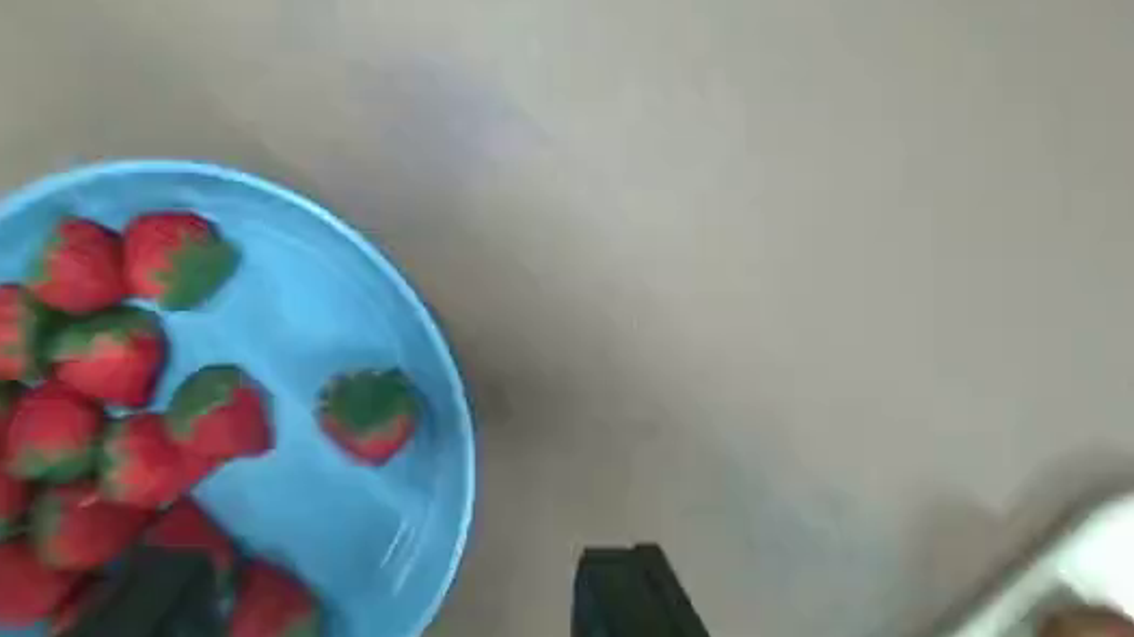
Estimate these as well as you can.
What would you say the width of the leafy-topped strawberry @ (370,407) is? Around 3.1 cm, I'd say.
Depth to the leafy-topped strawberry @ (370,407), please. That's 26.6 cm.
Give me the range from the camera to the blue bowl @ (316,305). Looks like 28.3 cm.
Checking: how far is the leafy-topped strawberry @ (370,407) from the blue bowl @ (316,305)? Estimated: 4.2 cm.
